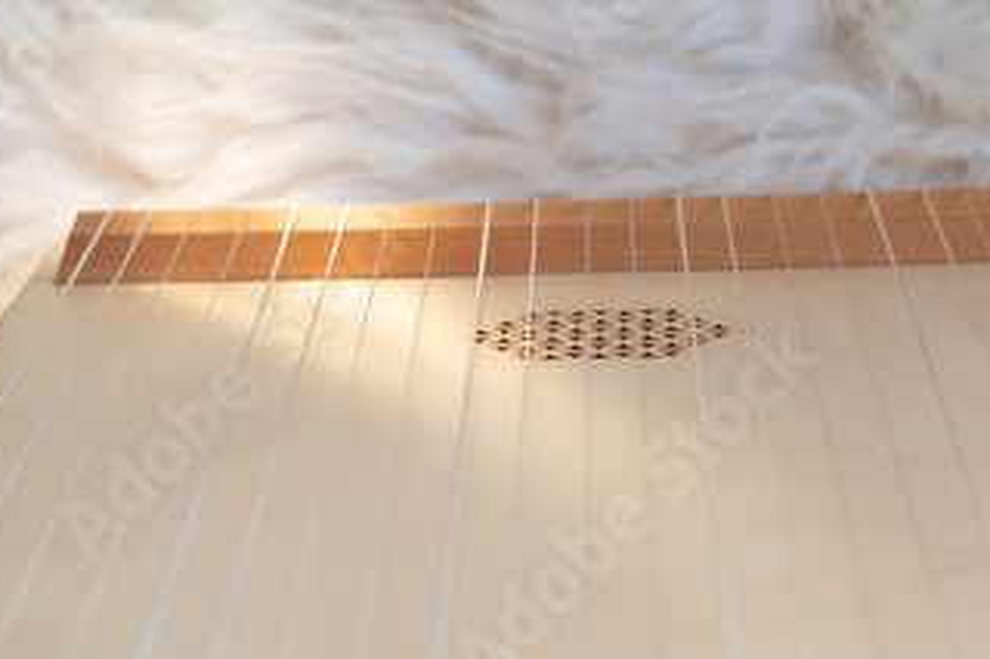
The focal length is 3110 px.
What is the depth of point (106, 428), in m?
0.818
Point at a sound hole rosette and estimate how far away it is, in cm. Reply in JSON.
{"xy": [601, 332], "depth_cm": 87.7}
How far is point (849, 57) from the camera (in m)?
1.045
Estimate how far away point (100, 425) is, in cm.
81.9
